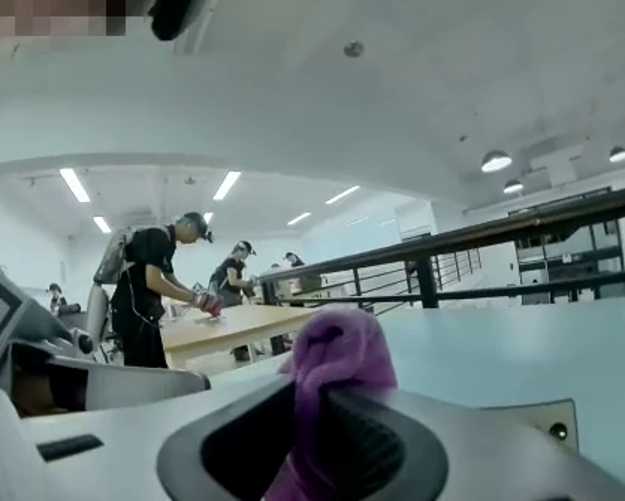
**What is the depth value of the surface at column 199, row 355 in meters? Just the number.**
0.82

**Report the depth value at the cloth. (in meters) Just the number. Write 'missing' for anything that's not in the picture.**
0.09

